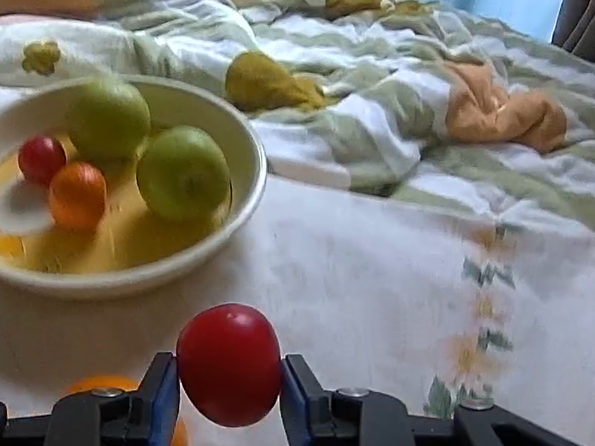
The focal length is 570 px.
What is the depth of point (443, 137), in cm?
73.8
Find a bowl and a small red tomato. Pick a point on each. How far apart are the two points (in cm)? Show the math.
Bowl: pixel (177, 103), depth ≈ 39.0 cm
Small red tomato: pixel (227, 354), depth ≈ 13.0 cm
Offset across the image ≈ 12.3 cm
Depth offset = 39.0 - 13.0 = 26.0 cm
Straight-line distance = √(offset across the image² + depth offset²) = √(12.3² + 26.0²) = 28.8 cm
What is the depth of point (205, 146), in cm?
30.6
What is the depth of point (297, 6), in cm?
104.2
